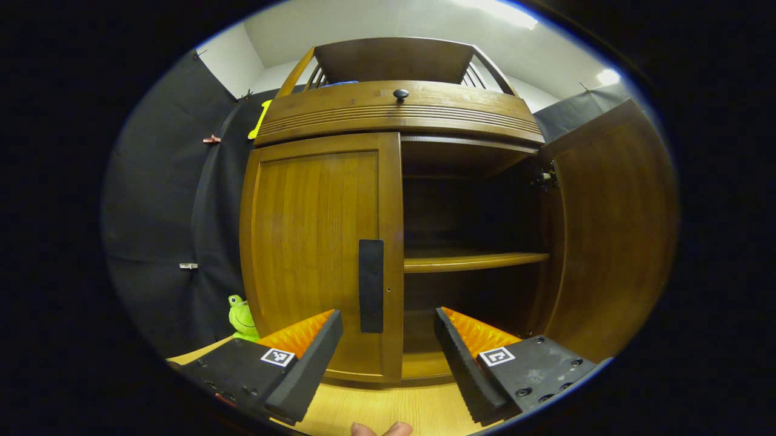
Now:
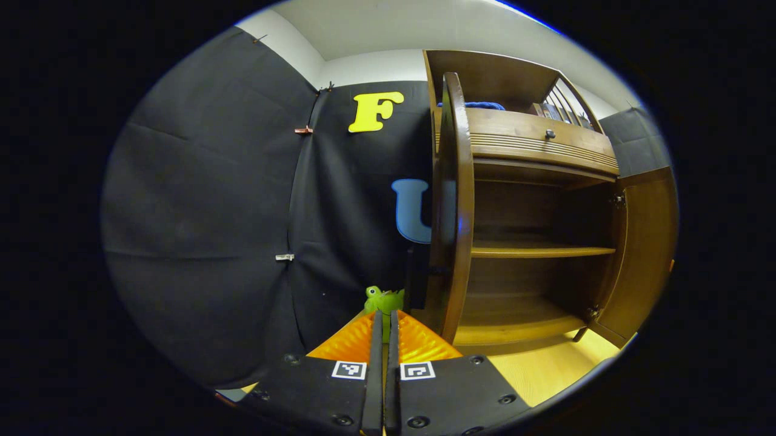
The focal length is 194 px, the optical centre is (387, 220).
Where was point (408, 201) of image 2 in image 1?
hidden
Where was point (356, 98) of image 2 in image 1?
[264, 104]
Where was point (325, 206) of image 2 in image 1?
[221, 215]
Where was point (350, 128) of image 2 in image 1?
[250, 135]
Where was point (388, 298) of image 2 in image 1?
[245, 308]
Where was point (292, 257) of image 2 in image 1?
[195, 266]
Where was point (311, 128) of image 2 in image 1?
[219, 137]
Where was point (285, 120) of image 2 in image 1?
[194, 131]
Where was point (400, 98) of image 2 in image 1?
hidden
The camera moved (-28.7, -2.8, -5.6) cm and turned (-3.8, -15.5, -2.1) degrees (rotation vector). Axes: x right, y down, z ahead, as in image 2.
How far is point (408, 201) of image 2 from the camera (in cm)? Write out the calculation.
In image 1: hidden, so can't triangulate
Estimated depth ≈ 88.5 cm
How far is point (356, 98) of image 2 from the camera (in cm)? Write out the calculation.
In image 1: (264, 104)
Lens distortion: too large to triangulate
Estimated depth ≈ 94.2 cm
